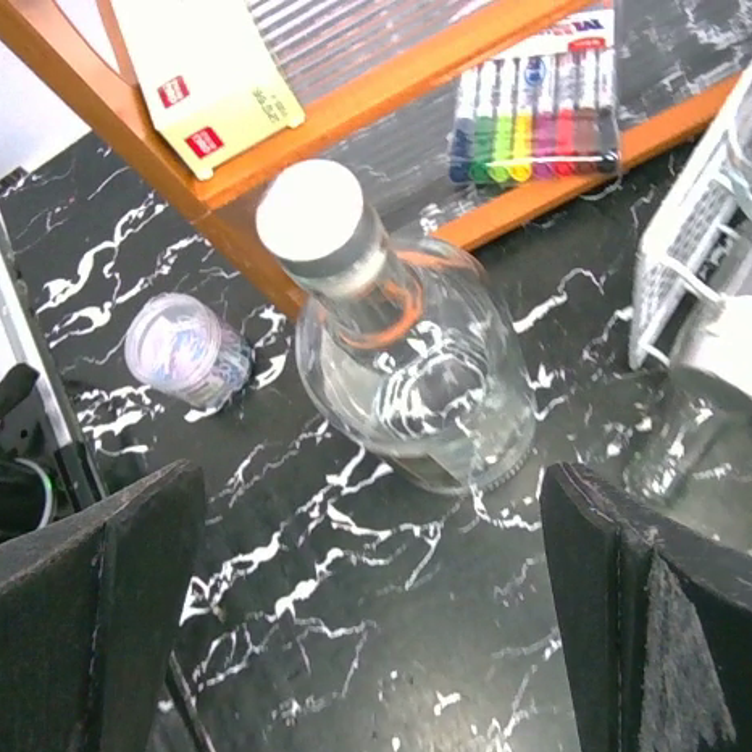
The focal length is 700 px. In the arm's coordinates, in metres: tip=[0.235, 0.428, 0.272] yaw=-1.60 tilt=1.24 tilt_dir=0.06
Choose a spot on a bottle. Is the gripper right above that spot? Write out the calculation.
Bottle: at (407, 342)
Where the gripper would land: (513, 583)
Error right in the image ≈ -0.015 m
Error up in the image ≈ 0.072 m
Image right, in the arm's axes = (cos(yaw), sin(yaw)) = (cos(-1.60), sin(-1.60)) = (-0.029, -1.000)
Image up, in the arm's axes = (-sin(yaw), cos(yaw)) = (1.000, -0.029)
Move = error right · image right + error up · image up = -0.015 · (-0.029, -1.000) + 0.072 · (1.000, -0.029) = (0.072, 0.013) m
Target = tip + move = (0.235, 0.428) + (0.072, 0.013) = (0.307, 0.441) m
Distance to move = √(0.072² + 0.013²) = 0.073 m
Lined up (within 0.02 m)? 0.073 ≥ 0.02, so no
